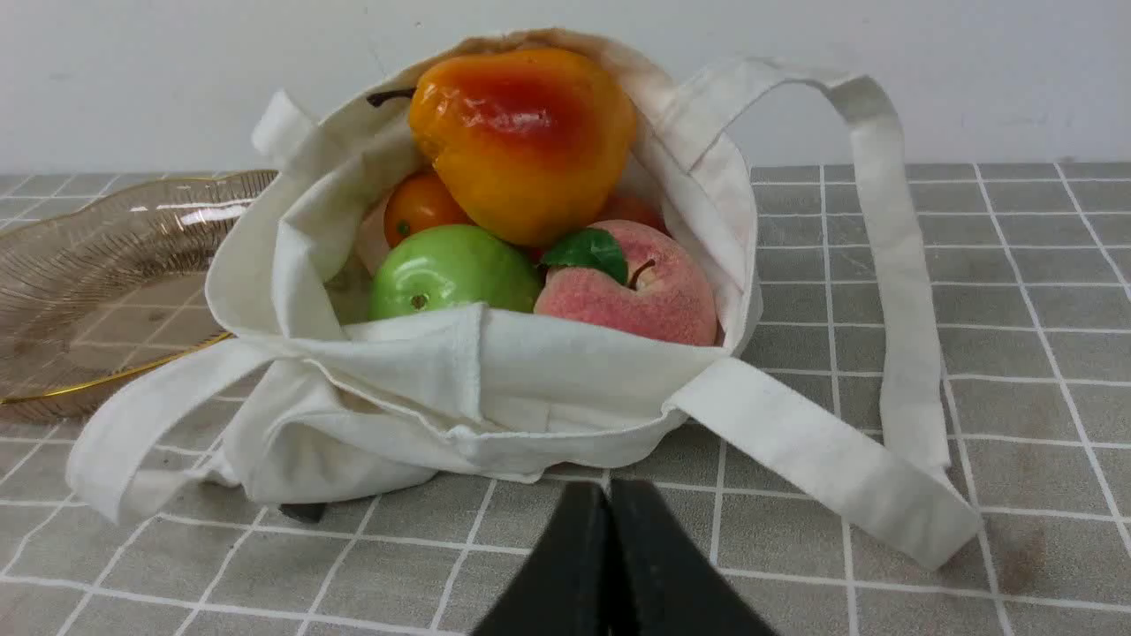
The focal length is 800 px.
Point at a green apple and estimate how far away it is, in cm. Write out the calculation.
Position in the image: (453, 268)
Opposite edges: (376, 273), (533, 266)
Size in pixels = √((533 − 376)² + (273 − 266)²) = 157 px
Real size ≈ 6.2 cm
Depth = focal length × real size ÷ size in pixels = 800 × 6.2 ÷ 157 = 31.6 cm
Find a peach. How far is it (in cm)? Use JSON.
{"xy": [661, 307], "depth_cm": 30.4}
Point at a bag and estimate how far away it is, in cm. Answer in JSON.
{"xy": [477, 389], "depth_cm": 28.3}
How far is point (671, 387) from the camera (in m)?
0.285
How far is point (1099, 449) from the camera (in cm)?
30.5
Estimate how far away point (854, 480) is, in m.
0.248
